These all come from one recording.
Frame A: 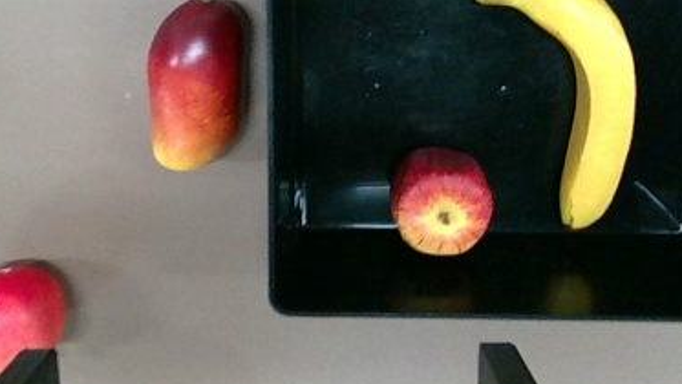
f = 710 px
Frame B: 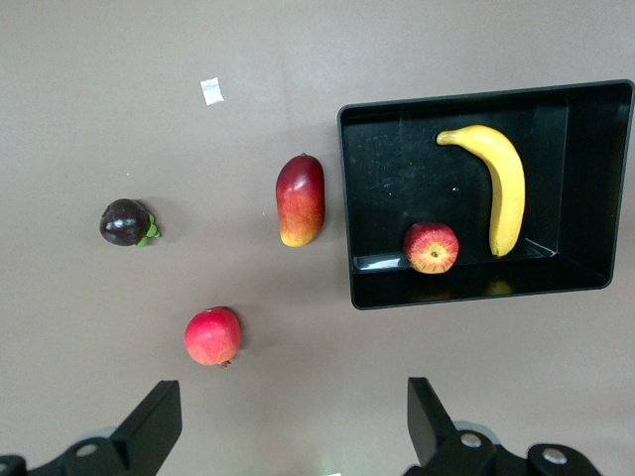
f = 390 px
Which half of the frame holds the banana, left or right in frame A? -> Right.
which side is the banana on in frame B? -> Right.
